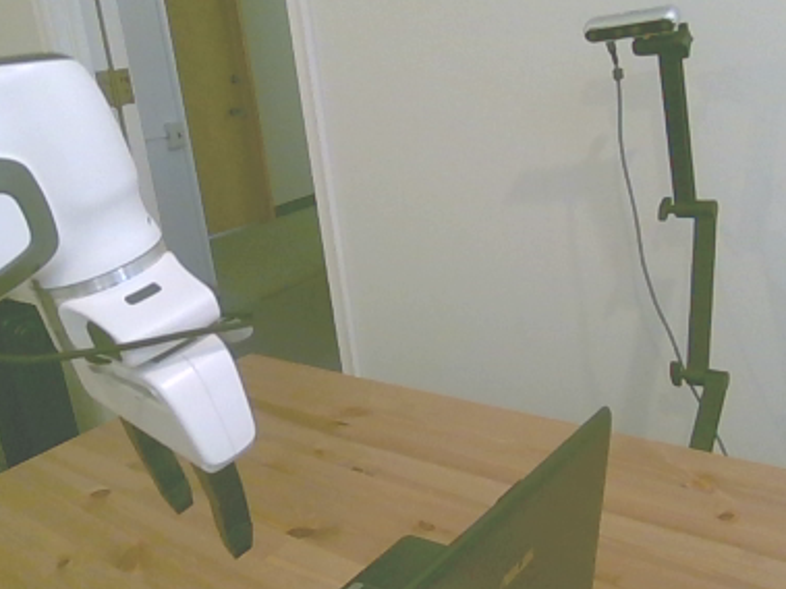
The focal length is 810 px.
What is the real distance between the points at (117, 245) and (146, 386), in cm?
9.6
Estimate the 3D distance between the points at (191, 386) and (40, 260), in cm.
11.2
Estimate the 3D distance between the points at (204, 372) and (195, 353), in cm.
1.3
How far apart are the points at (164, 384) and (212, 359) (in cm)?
3.3
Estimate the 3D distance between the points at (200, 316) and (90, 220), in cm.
8.7
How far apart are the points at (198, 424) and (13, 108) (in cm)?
20.9
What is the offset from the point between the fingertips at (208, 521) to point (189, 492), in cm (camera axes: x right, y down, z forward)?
-2.2, -1.3, 3.2
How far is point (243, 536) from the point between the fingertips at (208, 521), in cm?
4.9
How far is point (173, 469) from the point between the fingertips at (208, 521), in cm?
5.1
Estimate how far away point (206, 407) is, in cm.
48.5
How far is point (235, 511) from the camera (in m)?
0.562
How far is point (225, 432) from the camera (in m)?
0.493
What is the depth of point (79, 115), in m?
0.476
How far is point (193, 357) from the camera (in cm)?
48.8
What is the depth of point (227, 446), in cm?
49.5
